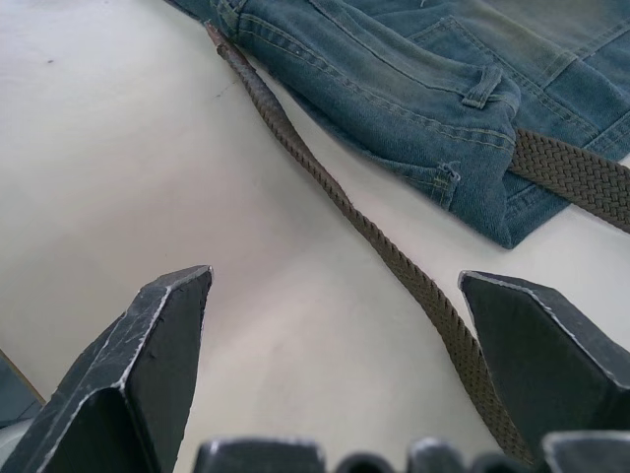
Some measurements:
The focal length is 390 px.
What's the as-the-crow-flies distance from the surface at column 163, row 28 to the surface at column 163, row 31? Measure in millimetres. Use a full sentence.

The vector from the surface at column 163, row 28 to the surface at column 163, row 31 has a length of 4 mm.

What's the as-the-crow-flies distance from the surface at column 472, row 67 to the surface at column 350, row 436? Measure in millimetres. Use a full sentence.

The vector from the surface at column 472, row 67 to the surface at column 350, row 436 has a length of 242 mm.

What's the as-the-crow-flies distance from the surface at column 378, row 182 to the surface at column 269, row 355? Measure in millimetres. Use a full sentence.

The vector from the surface at column 378, row 182 to the surface at column 269, row 355 has a length of 112 mm.

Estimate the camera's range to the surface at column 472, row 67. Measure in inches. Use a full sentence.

The camera is separated from the surface at column 472, row 67 by 10.3 in.

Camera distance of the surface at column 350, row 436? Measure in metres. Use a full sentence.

The surface at column 350, row 436 lies at roughly 0.159 m from the camera.

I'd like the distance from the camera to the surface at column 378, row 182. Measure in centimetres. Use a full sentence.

The surface at column 378, row 182 lies at roughly 22.1 cm from the camera.

